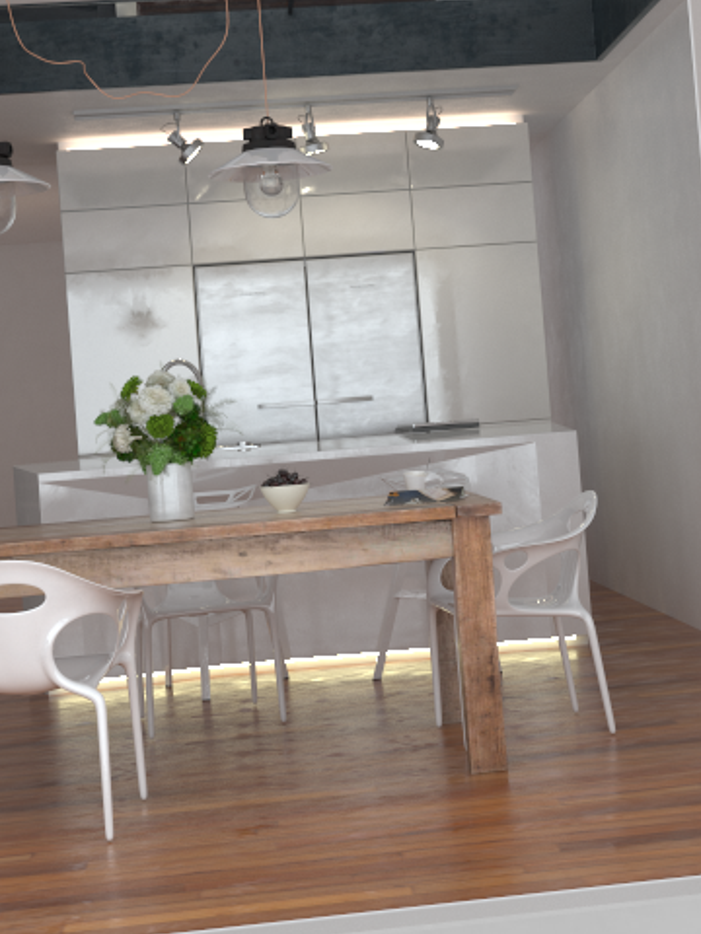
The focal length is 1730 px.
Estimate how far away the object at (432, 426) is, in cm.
756.5
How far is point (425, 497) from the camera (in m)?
5.061
